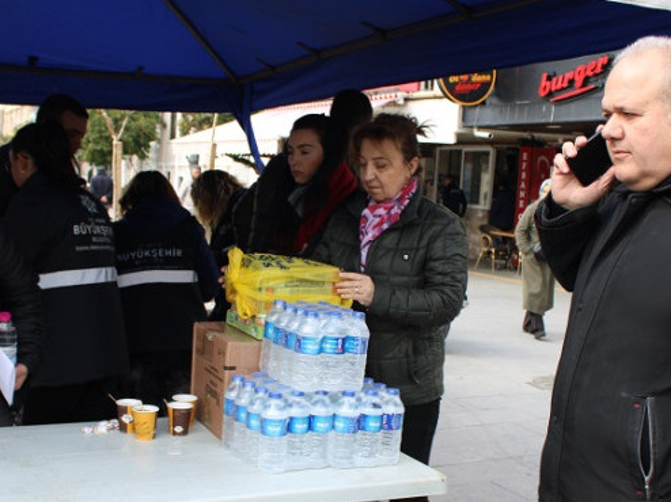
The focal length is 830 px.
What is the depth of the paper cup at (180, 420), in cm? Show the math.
Edge pixels: (179, 401), (179, 436)
True size ≈ 11.7 cm
Size in the image = 436 − 401 = 35 px
Depth = focal length × true size / size in the image = 830 × 11.7 / 35 = 277.5 cm
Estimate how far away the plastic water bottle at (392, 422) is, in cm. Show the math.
Edge pixels: (391, 387), (391, 465)
True size ≈ 23.4 cm
Size in the image = 465 − 387 = 78 px
Depth = focal length × true size / size in the image = 830 × 23.4 / 78 = 249.0 cm
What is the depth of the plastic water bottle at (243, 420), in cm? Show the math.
Edge pixels: (247, 378), (239, 455)
True size ≈ 23.4 cm
Size in the image = √((247 − 239)² + (455 − 378)²) = 77 px
Depth = focal length × true size / size in the image = 830 × 23.4 / 77 = 252.2 cm
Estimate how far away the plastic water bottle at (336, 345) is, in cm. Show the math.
Edge pixels: (335, 311), (332, 391)
True size ≈ 24.0 cm
Size in the image = √((335 − 332)² + (391 − 311)²) = 80 px
Depth = focal length × true size / size in the image = 830 × 24.0 / 80 = 249.0 cm
